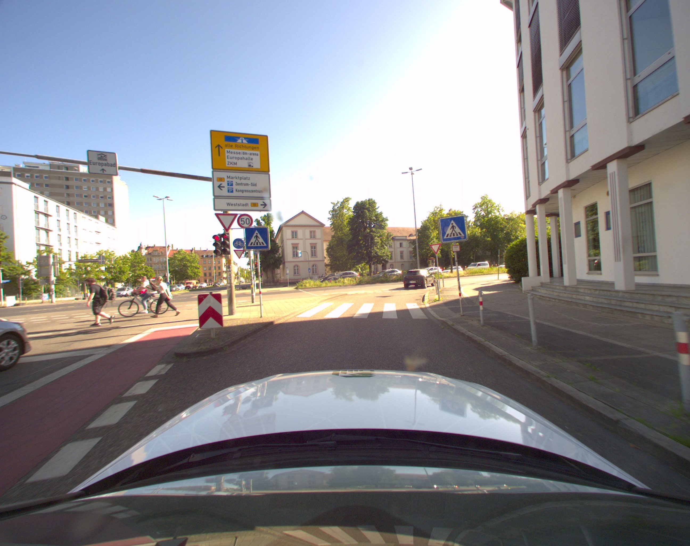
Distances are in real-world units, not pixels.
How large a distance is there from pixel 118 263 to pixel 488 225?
3446 inches

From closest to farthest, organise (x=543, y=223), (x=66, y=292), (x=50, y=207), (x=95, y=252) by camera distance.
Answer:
(x=543, y=223)
(x=66, y=292)
(x=50, y=207)
(x=95, y=252)

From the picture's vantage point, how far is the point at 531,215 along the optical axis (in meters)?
13.6

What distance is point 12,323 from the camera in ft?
15.3

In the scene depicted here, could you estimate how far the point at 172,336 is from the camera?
6856mm

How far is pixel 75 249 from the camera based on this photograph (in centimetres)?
5476

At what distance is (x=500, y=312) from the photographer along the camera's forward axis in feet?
26.1

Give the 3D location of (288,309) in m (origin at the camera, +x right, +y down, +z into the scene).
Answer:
(-2.54, 1.56, 10.63)

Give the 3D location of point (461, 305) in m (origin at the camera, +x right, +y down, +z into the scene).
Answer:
(4.54, 1.36, 10.53)

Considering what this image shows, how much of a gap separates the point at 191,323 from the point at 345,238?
52.1 m

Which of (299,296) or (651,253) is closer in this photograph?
(651,253)

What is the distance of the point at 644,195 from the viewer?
7.85 m

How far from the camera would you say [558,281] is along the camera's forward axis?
36.2 ft

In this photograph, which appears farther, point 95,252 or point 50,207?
point 95,252

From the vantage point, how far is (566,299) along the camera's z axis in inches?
319

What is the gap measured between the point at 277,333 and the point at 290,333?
30 cm

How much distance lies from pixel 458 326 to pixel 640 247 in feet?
22.5

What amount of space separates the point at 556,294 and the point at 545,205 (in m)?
5.61

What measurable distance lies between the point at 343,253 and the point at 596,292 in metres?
52.1

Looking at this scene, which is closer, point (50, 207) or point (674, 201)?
point (674, 201)

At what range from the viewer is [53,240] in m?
48.3

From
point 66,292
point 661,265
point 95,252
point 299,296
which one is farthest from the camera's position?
point 95,252

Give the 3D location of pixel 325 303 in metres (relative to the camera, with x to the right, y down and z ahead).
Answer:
(-1.20, 1.56, 12.64)
